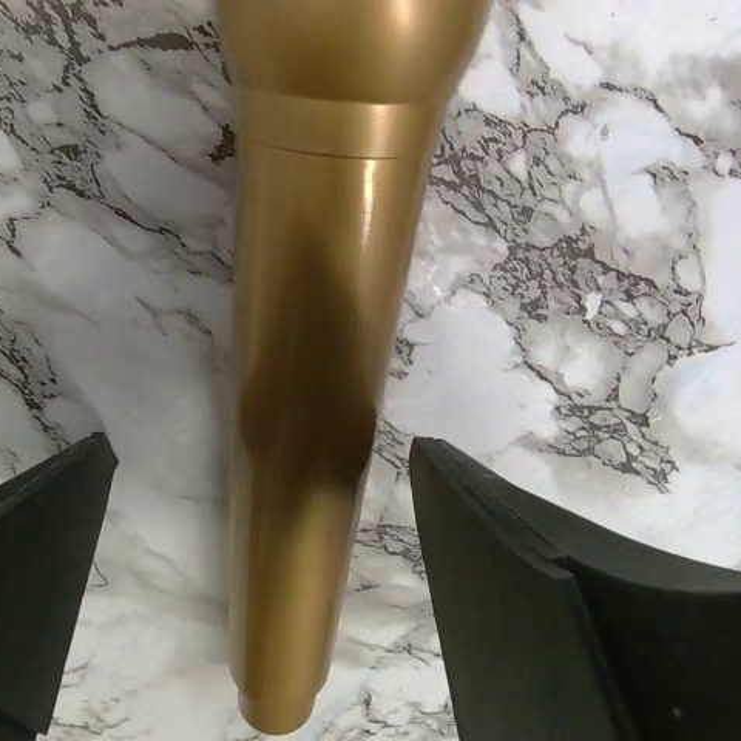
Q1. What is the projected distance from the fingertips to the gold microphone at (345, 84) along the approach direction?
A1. Approx. 0.014 meters.

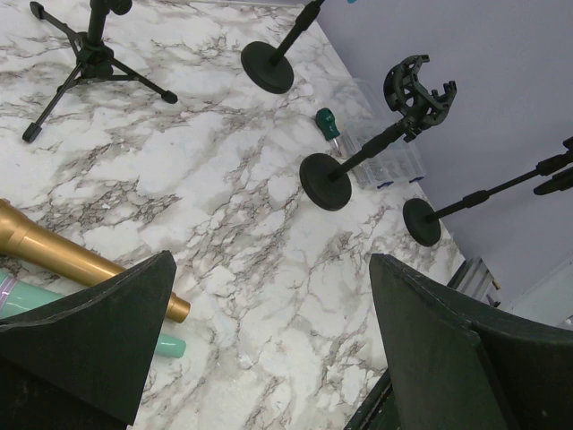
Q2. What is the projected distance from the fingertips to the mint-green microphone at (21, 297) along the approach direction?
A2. Approx. 0.057 meters.

